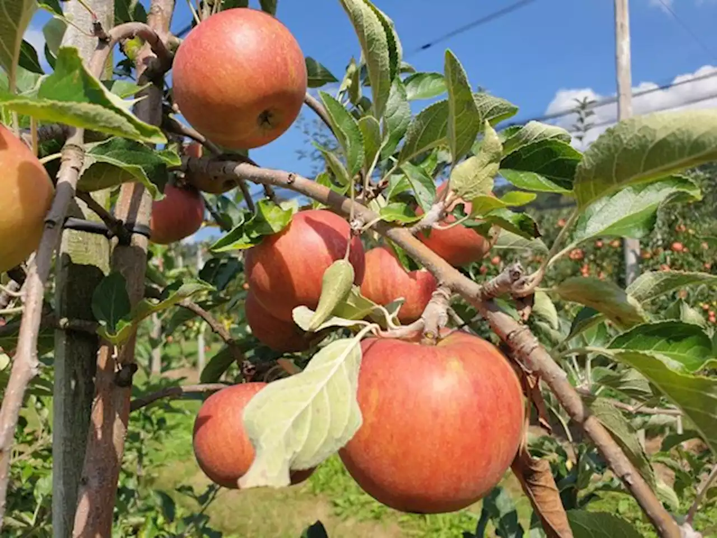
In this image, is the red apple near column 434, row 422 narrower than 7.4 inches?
yes
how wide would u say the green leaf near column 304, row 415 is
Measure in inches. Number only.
1.5
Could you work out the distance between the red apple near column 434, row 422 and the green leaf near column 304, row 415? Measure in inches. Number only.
3.1
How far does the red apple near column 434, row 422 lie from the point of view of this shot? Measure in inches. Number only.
17.2
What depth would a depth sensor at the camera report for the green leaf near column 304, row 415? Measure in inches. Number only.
15.0
